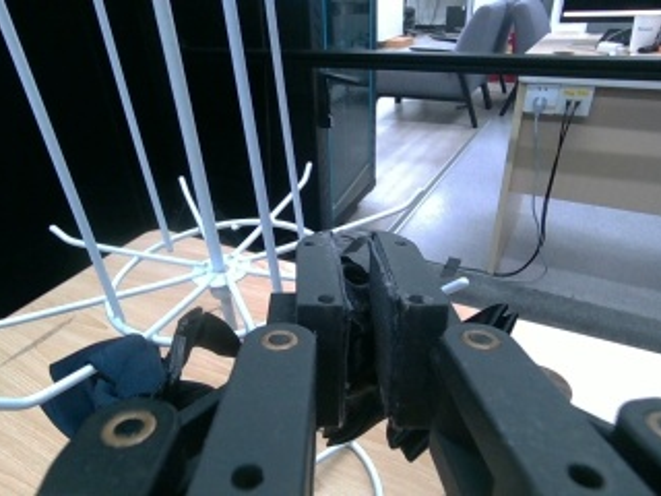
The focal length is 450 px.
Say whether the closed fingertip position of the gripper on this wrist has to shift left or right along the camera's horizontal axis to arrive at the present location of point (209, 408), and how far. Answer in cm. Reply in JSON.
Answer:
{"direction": "left", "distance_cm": 2.4}

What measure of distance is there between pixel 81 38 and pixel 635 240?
1.943 meters

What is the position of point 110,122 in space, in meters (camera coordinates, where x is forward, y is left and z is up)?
(1.242, 0.620, 0.353)

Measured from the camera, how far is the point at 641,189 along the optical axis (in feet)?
4.134

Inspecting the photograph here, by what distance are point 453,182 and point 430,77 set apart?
0.984 metres

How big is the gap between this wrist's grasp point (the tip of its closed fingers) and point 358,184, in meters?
1.919

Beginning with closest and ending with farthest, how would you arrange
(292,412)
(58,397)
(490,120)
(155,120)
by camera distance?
(292,412) < (58,397) < (155,120) < (490,120)

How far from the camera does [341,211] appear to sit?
187.3 cm

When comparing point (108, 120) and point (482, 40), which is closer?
point (108, 120)

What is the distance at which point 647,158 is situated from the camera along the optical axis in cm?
121.4

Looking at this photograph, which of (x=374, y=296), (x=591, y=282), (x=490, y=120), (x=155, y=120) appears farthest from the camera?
(x=490, y=120)

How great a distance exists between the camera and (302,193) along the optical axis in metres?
1.593

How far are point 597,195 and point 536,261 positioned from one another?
1.257ft

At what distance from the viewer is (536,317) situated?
1395mm

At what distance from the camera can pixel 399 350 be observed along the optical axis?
79 millimetres

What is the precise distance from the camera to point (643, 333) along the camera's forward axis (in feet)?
4.275

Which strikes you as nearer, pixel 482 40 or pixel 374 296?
pixel 374 296

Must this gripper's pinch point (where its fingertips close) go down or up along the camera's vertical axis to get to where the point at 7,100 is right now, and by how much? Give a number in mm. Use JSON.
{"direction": "up", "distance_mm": 333}

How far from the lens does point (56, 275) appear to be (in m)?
1.169

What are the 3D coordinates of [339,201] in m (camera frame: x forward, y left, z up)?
(1.824, -0.036, 0.188)

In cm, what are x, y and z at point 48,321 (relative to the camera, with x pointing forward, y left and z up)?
(49.3, 31.7, -8.2)

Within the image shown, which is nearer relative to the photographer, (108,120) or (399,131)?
(108,120)

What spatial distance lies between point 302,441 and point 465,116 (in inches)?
135.59

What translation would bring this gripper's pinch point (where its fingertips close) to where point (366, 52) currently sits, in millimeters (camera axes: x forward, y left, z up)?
(945, -79, 467)

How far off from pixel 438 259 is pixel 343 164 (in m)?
0.518

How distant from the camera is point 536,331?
44.8 cm

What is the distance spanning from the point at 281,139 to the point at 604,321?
112.3 cm
